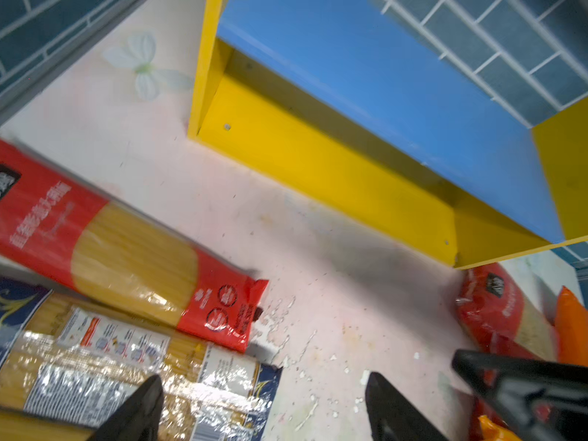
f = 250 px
what depth is the dark blue spaghetti pack seen at (72, 355) at
Answer in centimetres.
=> 17 cm
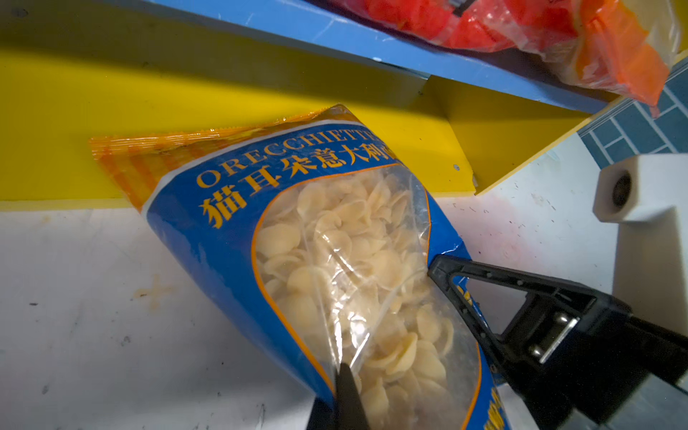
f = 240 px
what depth is the bag seen at (335, 260) at
Answer in centimetres.
=> 11 cm
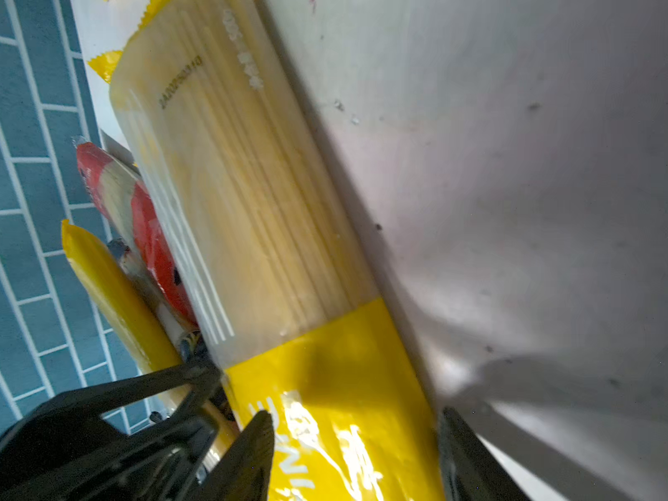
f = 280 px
what depth is the spot at pixel (145, 149) at
Answer in centimetres.
=> 13 cm
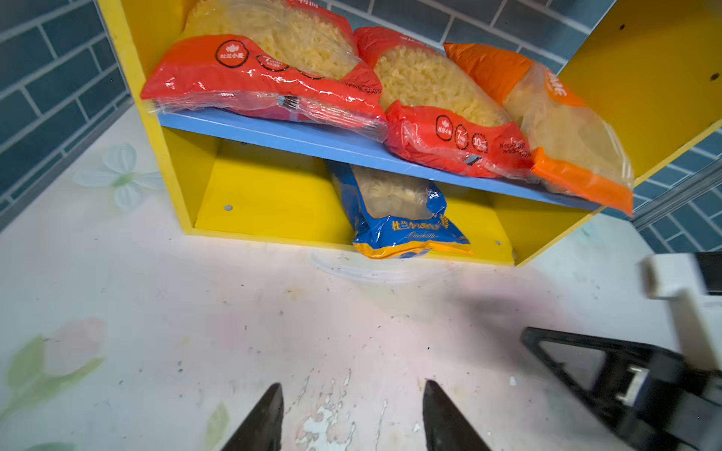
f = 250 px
what depth is the spot at pixel (516, 179) at
Answer in centimetres.
=> 29 cm
